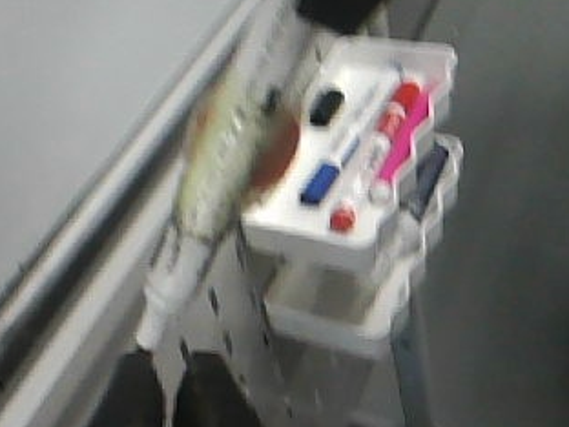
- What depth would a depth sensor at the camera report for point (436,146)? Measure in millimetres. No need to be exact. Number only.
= 643
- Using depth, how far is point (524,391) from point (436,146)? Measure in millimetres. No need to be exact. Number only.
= 676
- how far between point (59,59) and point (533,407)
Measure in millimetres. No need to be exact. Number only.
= 994
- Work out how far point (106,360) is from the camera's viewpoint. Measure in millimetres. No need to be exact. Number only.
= 422
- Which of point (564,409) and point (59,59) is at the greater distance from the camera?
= point (564,409)
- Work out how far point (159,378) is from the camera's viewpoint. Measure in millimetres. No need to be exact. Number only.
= 102
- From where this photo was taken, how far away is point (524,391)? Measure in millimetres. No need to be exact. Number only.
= 1228
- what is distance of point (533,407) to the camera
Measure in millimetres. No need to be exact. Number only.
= 1208
